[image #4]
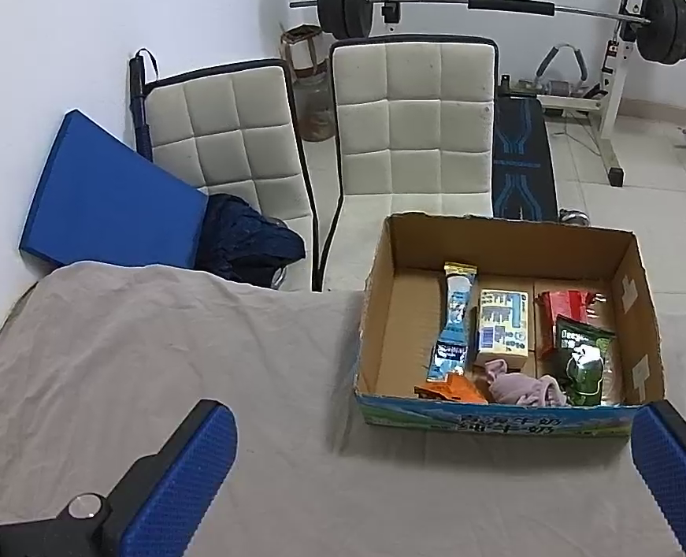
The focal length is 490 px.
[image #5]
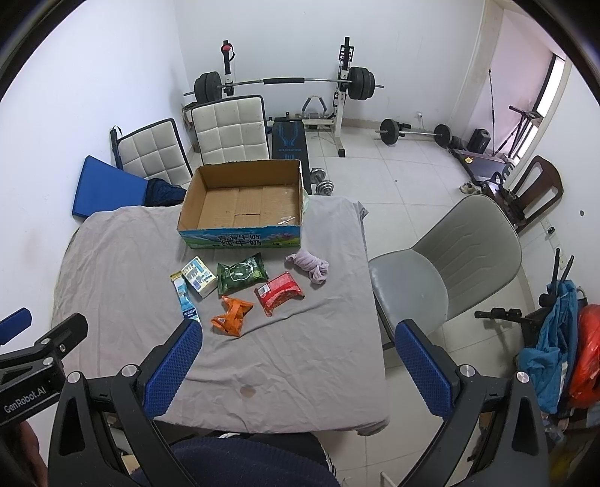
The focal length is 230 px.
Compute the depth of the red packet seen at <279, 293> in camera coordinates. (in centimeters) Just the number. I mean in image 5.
56.7
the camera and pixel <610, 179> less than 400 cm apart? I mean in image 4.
yes
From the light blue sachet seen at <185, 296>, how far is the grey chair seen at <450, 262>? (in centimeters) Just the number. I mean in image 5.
101.3
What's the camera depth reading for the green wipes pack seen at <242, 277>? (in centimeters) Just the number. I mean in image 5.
59.0
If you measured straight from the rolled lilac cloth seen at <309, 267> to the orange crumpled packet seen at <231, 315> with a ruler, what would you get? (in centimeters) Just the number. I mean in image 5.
23.6
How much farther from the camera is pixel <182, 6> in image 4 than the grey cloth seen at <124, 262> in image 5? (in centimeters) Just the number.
54.4
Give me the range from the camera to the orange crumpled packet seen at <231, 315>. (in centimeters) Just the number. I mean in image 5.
52.6
